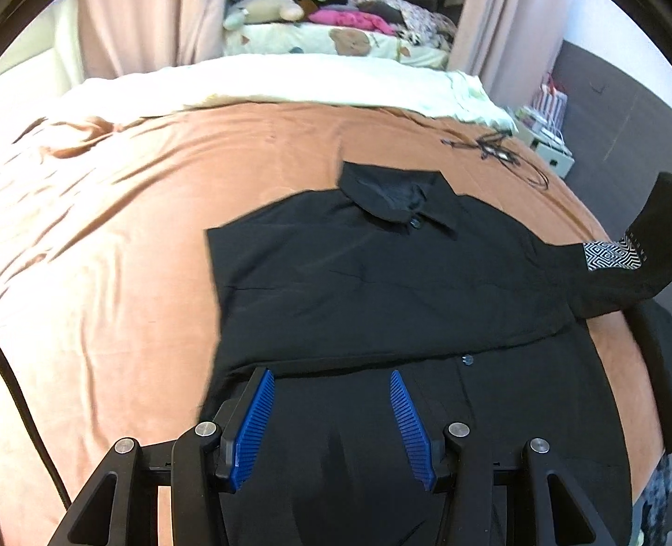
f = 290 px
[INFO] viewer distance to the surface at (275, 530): 0.141 meters
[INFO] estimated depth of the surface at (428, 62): 1.147 meters
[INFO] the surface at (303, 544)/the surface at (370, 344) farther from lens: The surface at (370, 344)
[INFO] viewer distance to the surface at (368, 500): 0.169 meters
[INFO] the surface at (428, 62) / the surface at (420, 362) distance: 1.547 meters
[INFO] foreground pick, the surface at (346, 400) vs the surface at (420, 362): The surface at (346, 400)
